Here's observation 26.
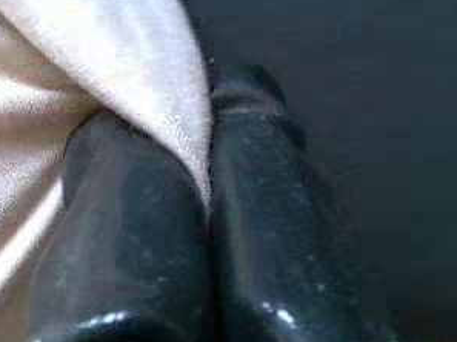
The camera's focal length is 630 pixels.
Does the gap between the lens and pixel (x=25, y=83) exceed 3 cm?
Yes
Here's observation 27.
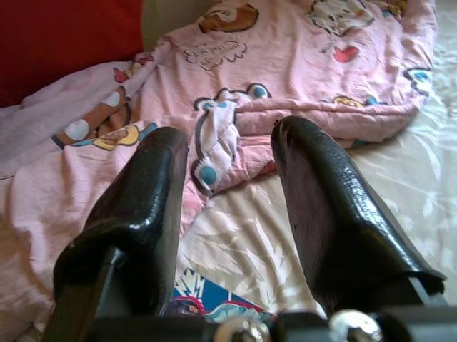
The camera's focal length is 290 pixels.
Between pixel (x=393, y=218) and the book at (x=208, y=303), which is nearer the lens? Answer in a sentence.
The nearer one is pixel (x=393, y=218).
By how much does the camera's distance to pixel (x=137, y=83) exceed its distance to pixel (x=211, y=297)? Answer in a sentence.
Pixel (x=137, y=83) sits 27.9 cm further back.
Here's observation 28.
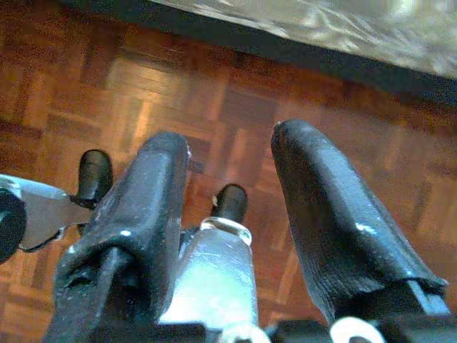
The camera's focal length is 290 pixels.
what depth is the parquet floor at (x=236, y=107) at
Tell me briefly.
Approximately 65.7 cm.
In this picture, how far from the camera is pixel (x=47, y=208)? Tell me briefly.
39.4 cm from the camera.
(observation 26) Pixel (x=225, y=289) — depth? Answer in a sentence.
It's 5.8 cm away.
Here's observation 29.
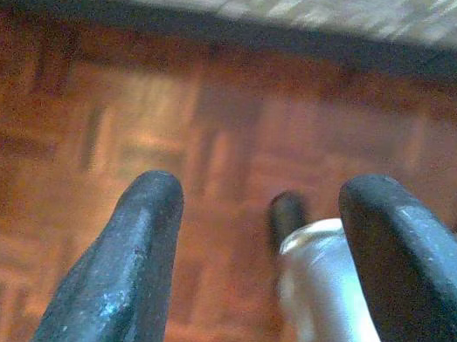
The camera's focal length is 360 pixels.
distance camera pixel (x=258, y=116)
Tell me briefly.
About 67.5 cm.
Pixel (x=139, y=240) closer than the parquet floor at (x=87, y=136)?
Yes
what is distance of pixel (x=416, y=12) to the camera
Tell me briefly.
Close to 38.2 cm.
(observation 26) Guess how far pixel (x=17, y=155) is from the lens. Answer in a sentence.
It's 8.1 cm away.
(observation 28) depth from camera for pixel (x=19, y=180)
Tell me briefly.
Depth: 36.0 cm.
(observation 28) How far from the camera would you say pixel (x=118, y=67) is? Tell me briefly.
Roughly 64.8 cm from the viewpoint.
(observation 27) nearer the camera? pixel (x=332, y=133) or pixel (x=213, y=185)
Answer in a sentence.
Pixel (x=213, y=185) is the nearer one.
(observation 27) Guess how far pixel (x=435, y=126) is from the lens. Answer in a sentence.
Its depth is about 56.0 cm.
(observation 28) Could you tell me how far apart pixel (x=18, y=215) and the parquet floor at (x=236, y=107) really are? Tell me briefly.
approx 46.5 cm
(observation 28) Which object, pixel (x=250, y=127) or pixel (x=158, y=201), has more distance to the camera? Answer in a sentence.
Pixel (x=250, y=127) is farther.
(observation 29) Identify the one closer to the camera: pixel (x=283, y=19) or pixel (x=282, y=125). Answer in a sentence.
Pixel (x=283, y=19) is nearer the lens.
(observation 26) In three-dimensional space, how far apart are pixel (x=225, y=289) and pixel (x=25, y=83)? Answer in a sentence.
I get 3.8 cm.
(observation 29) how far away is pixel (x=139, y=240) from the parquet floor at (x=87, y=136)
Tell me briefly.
About 70.4 cm, straight-line.
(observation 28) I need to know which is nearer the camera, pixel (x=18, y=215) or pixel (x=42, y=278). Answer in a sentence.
It's pixel (x=18, y=215).
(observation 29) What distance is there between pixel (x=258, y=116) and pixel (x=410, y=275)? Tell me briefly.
Just about 62.2 cm.
